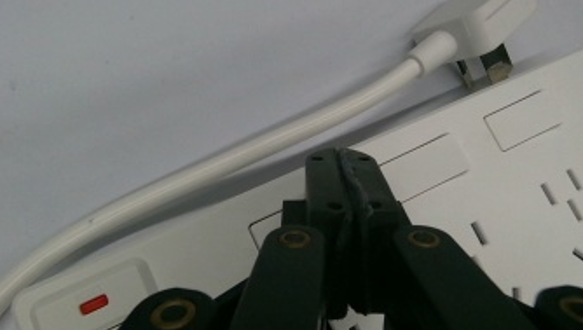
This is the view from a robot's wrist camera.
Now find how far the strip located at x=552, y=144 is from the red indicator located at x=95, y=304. about 15.1 centimeters
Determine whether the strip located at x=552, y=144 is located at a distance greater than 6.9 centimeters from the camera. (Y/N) Y
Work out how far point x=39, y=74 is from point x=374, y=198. about 12.5 centimeters
